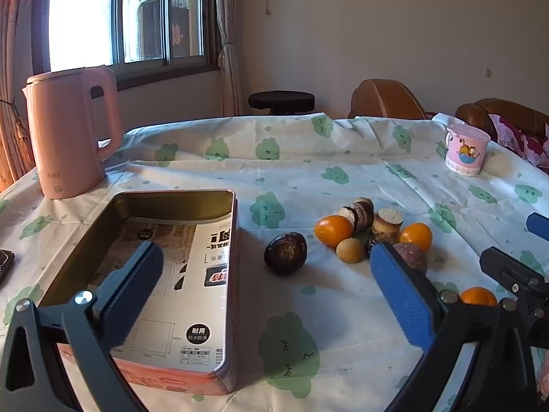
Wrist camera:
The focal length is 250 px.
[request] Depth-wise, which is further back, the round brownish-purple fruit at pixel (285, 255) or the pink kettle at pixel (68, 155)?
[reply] I think the pink kettle.
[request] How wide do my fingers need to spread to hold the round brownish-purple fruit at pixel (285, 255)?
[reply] Best guess: 4.0 cm.
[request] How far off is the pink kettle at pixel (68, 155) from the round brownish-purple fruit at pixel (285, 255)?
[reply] Somewhere around 37.6 cm.
